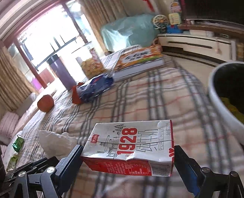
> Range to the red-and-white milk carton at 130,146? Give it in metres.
0.088 metres.
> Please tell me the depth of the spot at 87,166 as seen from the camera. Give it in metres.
0.164 metres.
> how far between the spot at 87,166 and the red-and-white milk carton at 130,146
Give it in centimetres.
12.5 centimetres.
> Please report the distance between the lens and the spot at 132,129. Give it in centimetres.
10.4 centimetres.
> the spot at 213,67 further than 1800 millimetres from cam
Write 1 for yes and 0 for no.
0
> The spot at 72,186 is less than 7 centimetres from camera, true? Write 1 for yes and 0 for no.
0
